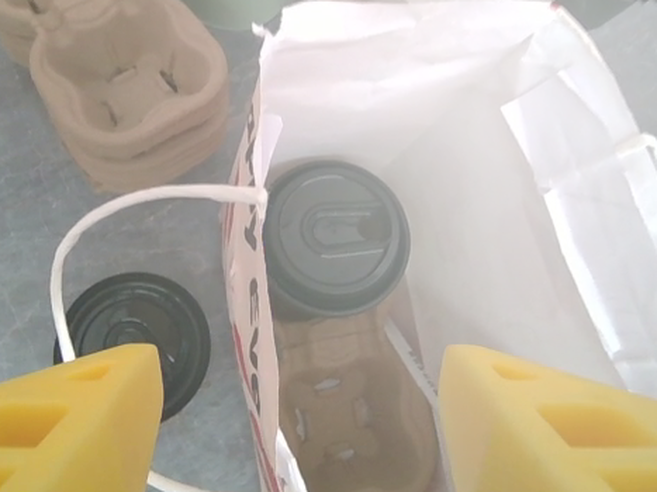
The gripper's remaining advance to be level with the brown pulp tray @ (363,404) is 201 millimetres.
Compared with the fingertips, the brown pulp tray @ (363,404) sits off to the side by 44 millimetres right.
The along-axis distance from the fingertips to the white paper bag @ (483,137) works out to 177 millimetres.
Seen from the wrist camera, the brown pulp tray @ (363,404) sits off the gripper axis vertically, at 241 millimetres down.
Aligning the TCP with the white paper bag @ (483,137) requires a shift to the right.
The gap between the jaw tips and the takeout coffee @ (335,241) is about 206 millimetres.
